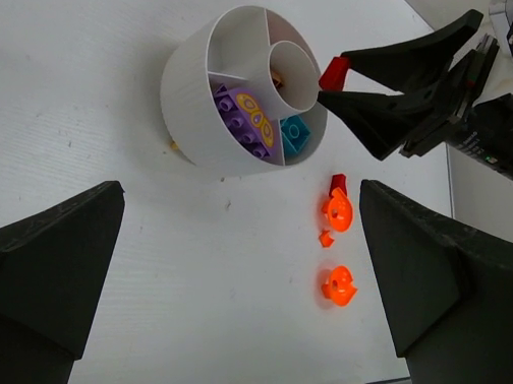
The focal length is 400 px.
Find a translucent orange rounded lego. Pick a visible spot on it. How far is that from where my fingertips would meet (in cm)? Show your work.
Where the fingertips would meet: at (238, 189), depth ≈ 14.9 cm
Translucent orange rounded lego: at (338, 290), depth ≈ 47.4 cm
Ahead = object depth - fingertip depth = 47.4 - 14.9 = 32.5 cm
Right of the fingertips ≈ 10.7 cm
Down from the fingertips ≈ 15.6 cm
Total distance = sqrt(ahead^2 + right^2 + down^2) = sqrt(32.5^2 + 10.7^2 + 15.6^2) = 37.6 cm
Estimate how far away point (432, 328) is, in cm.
9.1
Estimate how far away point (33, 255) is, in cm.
9.1
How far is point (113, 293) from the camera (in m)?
0.311
